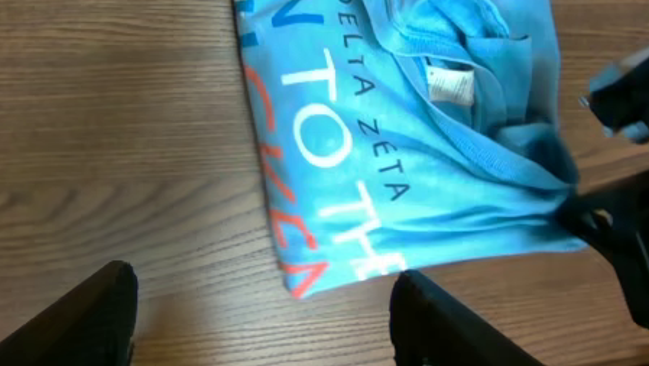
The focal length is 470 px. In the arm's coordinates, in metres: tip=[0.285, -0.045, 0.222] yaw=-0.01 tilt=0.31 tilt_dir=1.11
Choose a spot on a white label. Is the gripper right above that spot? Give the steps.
White label: pixel (450, 83)
Where the gripper would land: (219, 111)
Offset right in the picture: about 0.147 m
Offset up in the picture: about 0.021 m
Picture right, in the arm's axes = (cos(yaw), sin(yaw)) = (cos(-0.01), sin(-0.01)) = (1.000, -0.010)
Picture up, in the arm's axes = (-sin(yaw), cos(yaw)) = (0.010, 1.000)
Move = offset right * picture right + offset up * picture up = 0.147 * (1.000, -0.010) + 0.021 * (0.010, 1.000) = (0.147, 0.020) m
Goal = tip + move = (0.285, -0.045) + (0.147, 0.020) = (0.432, -0.025) m
Distance to move = sqrt(0.147^2 + 0.020^2) = 0.148 m
Lined up (within 0.02 m)? 0.148 >= 0.02, so no
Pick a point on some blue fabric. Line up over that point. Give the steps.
Blue fabric: pixel (421, 178)
Where the gripper would land: (219, 111)
Offset right in the picture: about 0.120 m
Offset up in the picture: about -0.035 m
Picture right, in the arm's axes = (cos(yaw), sin(yaw)) = (cos(-0.01), sin(-0.01)) = (1.000, -0.010)
Picture up, in the arm's axes = (-sin(yaw), cos(yaw)) = (0.010, 1.000)
Move = offset right * picture right + offset up * picture up = 0.120 * (1.000, -0.010) + (-0.035) * (0.010, 1.000) = (0.120, -0.036) m
Goal = tip + move = (0.285, -0.045) + (0.120, -0.036) = (0.405, -0.081) m
Distance to move = sqrt(0.120^2 + (-0.036)^2) = 0.125 m
Lined up already (within 0.02 m)? 0.125 >= 0.02, so no
